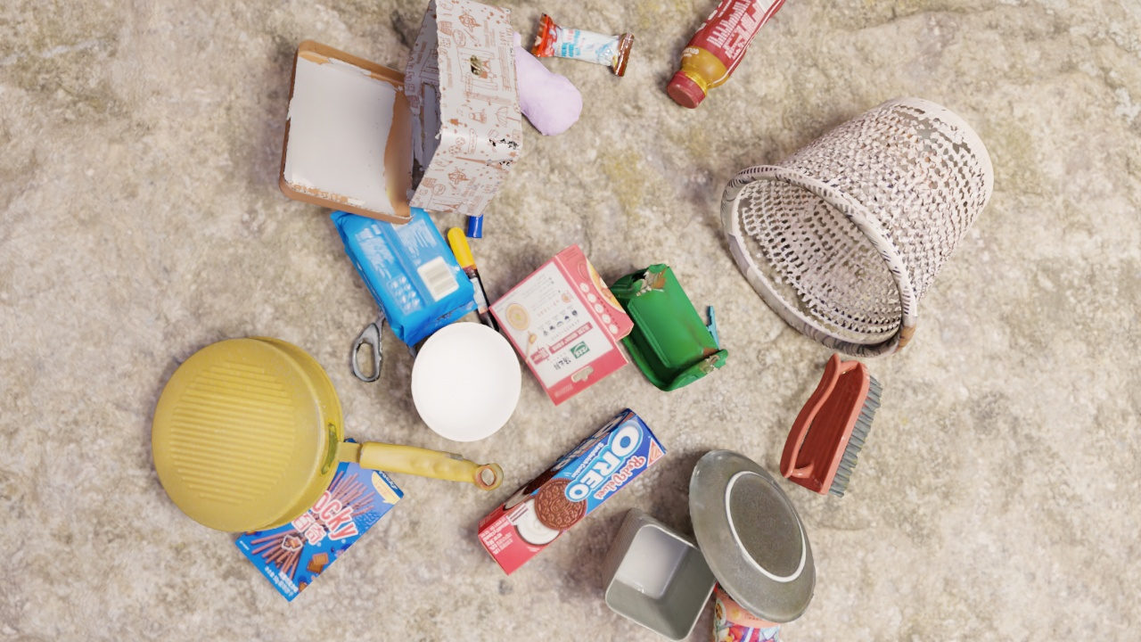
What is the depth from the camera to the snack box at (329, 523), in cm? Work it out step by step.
Edge pixels: (266, 578), (383, 471)
Actual size across the view ≈ 16.5 cm
Size in the image = √((383 − 266)² + (578 − 471)²) = 159 px
Focal length ≈ 820 px
Depth = focal length × actual size / size in the image = 820 × 16.5 / 159 = 85.1 cm
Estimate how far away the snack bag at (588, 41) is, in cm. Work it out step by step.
Edge pixels: (536, 34), (629, 56)
Actual size across the view ≈ 10.3 cm
Size in the image = √((629 − 536)² + (56 − 34)²) = 96 px
Depth = focal length × actual size / size in the image = 820 × 10.3 / 96 = 88.0 cm
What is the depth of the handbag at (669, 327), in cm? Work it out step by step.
Edge pixels: (646, 267), (690, 383)
Actual size across the view ≈ 12.5 cm
Size in the image = √((690 − 646)² + (383 − 267)²) = 124 px
Depth = focal length × actual size / size in the image = 820 × 12.5 / 124 = 82.7 cm
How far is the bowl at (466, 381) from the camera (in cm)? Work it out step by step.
Edge pixels: (466, 322), (466, 441)
Actual size across the view ≈ 12.2 cm
Size in the image = 441 − 322 = 119 px
Depth = focal length × actual size / size in the image = 820 × 12.2 / 119 = 84.1 cm
